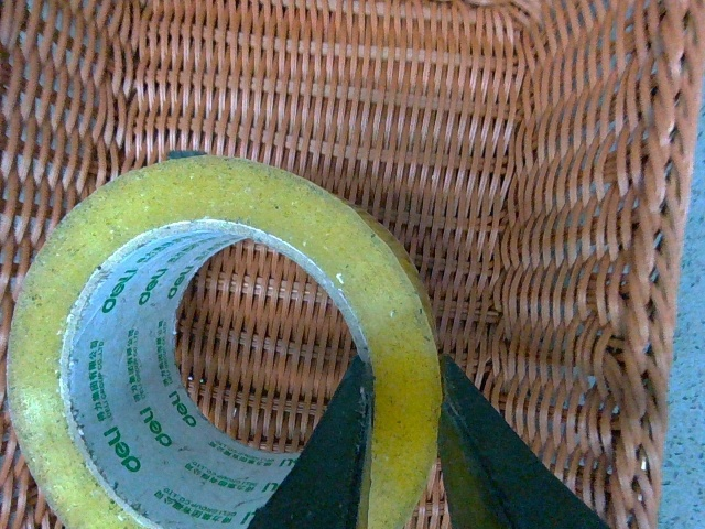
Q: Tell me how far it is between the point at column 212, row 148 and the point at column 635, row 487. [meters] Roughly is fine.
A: About 0.19 meters, straight-line.
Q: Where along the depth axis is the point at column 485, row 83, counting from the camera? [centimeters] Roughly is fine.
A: The point at column 485, row 83 sits about 18 centimeters away.
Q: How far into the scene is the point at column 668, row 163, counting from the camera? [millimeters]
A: I'd say 132 millimeters.
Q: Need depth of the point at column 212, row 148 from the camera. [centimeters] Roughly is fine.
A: 18 centimeters or so.
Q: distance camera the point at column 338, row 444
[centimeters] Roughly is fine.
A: 7 centimeters or so.
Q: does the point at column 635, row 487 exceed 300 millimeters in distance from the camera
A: no
